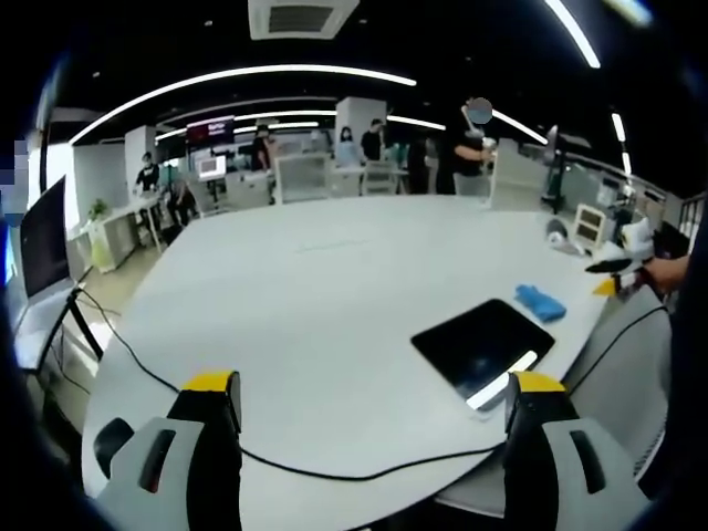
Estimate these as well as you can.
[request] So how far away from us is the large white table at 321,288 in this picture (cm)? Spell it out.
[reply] forty-four centimetres
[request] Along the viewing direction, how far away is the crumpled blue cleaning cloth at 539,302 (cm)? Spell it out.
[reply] thirty-eight centimetres
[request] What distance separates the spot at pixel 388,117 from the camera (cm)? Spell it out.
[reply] four hundred eight centimetres
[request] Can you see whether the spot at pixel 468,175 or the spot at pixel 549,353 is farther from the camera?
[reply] the spot at pixel 468,175
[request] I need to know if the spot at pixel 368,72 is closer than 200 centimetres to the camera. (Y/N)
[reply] N
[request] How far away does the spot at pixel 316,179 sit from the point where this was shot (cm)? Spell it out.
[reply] one hundred eighty-one centimetres
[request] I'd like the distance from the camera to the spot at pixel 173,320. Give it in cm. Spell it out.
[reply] thirty-two centimetres
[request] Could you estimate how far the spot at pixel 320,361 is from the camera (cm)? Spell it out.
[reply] twenty-nine centimetres
